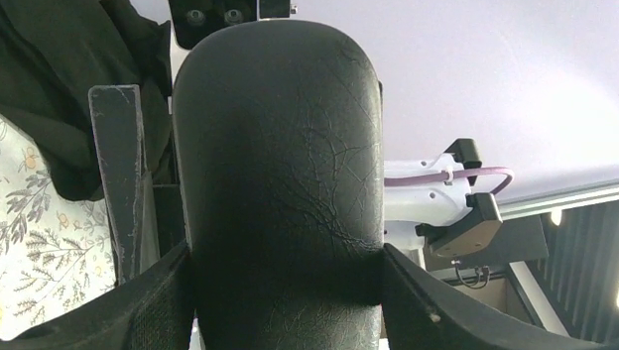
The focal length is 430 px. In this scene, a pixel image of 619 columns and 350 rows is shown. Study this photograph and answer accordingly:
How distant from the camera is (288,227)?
104 millimetres

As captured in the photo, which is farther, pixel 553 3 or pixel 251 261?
pixel 553 3

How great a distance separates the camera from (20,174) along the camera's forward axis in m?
0.361

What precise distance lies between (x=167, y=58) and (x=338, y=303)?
0.473m

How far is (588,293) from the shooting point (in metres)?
3.716

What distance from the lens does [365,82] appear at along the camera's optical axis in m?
0.106

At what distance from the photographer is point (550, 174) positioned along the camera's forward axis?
33.95 inches

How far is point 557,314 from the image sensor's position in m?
4.199

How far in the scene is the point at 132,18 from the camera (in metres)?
0.504

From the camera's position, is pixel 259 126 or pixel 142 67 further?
pixel 142 67

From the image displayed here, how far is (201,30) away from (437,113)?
64.1 cm

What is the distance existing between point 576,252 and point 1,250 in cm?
443.1

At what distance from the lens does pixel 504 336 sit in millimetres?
69

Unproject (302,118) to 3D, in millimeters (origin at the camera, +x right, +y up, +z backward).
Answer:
(-2, 13, -100)

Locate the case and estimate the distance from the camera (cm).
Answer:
[277, 180], 10.2 cm

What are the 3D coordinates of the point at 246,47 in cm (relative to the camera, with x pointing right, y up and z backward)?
(-1.4, 2.9, -9.8)

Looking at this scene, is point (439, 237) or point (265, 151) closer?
point (265, 151)

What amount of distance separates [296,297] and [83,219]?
0.397m
